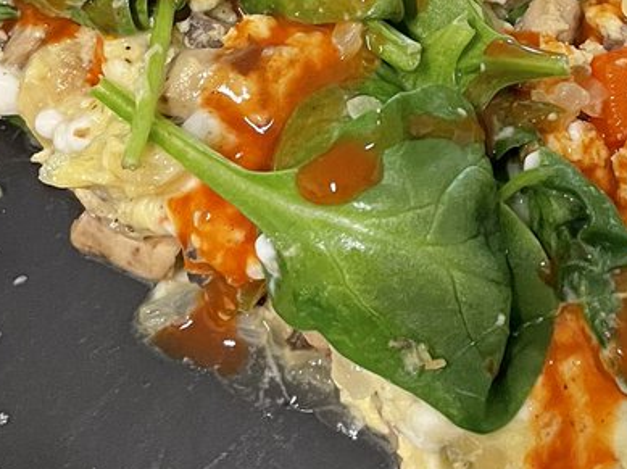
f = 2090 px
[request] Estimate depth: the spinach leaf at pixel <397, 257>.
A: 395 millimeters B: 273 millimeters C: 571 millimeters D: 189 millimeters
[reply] B
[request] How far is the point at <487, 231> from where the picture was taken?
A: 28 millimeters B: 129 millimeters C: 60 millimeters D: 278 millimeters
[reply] D
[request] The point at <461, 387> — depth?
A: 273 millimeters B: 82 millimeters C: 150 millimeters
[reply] A
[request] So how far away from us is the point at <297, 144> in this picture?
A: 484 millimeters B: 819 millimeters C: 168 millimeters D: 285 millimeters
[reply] D
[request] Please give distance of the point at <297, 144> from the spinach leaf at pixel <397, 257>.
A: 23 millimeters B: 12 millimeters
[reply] A
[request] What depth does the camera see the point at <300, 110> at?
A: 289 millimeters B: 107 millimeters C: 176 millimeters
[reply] A
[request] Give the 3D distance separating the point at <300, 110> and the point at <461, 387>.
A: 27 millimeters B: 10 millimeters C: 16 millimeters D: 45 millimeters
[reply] D
